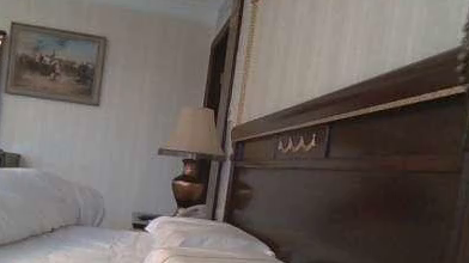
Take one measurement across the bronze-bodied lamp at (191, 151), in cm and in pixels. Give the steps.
Actual span ≈ 56.6 cm
Edge pixels: (172, 190), (212, 110)
Span in the image = sqrt((212 - 172)^2 + (190 - 110)^2) = 89 px
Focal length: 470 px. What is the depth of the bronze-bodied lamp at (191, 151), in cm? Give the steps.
Depth = focal length * actual span / span in the image = 470 * 56.6 / 89 = 298.9 cm
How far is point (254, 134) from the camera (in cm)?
214.5
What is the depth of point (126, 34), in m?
4.114
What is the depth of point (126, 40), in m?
4.118
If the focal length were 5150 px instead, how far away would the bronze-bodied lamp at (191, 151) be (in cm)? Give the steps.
Depth = focal length * actual span / span in the image = 5150 * 56.6 / 89 = 3275.2 cm
